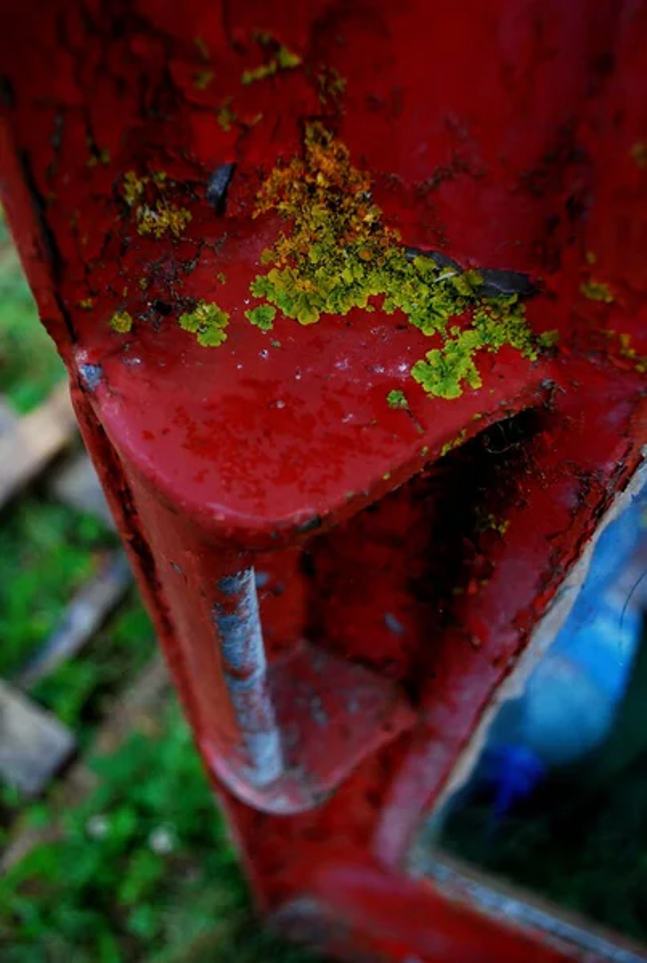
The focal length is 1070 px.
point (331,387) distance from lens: 8 in
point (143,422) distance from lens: 8 in
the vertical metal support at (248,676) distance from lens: 10 in
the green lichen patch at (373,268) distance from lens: 9 in
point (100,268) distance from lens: 8 in
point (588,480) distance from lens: 9 in
